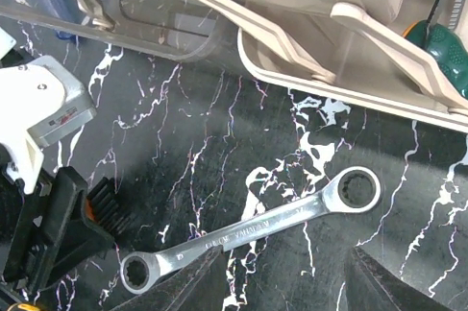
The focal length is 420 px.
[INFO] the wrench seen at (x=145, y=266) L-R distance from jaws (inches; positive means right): -5
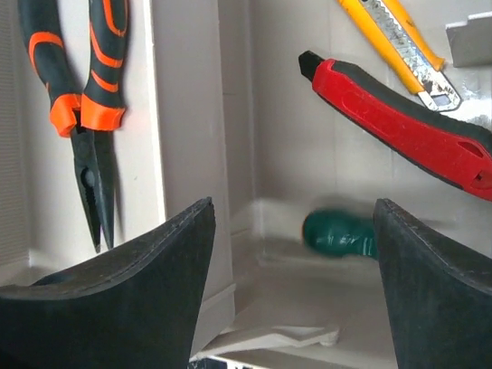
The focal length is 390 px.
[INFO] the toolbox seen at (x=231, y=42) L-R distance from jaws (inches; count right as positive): -2
